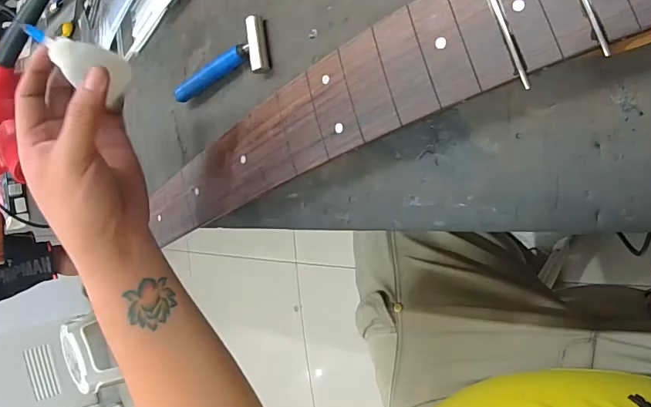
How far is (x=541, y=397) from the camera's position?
0.31 metres

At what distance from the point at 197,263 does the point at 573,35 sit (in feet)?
5.39

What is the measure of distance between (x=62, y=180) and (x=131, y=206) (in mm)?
59

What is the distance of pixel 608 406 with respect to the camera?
26.7 centimetres

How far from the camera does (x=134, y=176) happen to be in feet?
1.08

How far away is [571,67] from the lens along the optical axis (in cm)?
18.8

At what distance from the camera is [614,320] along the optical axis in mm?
387

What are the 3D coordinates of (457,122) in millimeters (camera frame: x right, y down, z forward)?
(65, -41, 230)

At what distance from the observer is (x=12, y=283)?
163.4cm

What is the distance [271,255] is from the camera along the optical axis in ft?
4.77

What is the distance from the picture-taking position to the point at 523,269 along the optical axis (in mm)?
464

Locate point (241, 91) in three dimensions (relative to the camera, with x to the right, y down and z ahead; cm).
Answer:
(-6.4, -8.1, 34.1)

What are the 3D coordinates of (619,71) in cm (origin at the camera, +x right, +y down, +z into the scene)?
(12.6, -6.1, 17.4)

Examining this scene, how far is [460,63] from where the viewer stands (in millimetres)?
200
